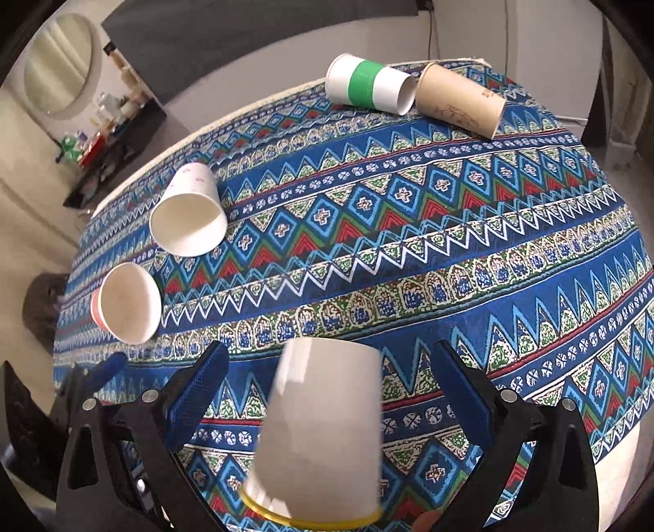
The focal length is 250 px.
**Question:** the depth at the spot at pixel column 302, row 229?
**Answer:** The spot at pixel column 302, row 229 sits about 21 centimetres away.

**Question:** Tell me which of the spot at pixel column 208, row 455 and the spot at pixel column 174, row 204 is more distant from the lens.
**Answer:** The spot at pixel column 174, row 204, I'd say.

**Question:** The spot at pixel column 200, row 301 — depth?
**Answer:** 21 centimetres or so.

**Question:** Estimate how far the spot at pixel column 520, row 296 lies from the spot at pixel column 401, row 315 in the physical scene.
**Answer:** Roughly 9 centimetres.

**Question:** How much is the distance from the spot at pixel column 302, row 229 to the spot at pixel column 174, row 204?
**Answer:** Around 12 centimetres, point to point.

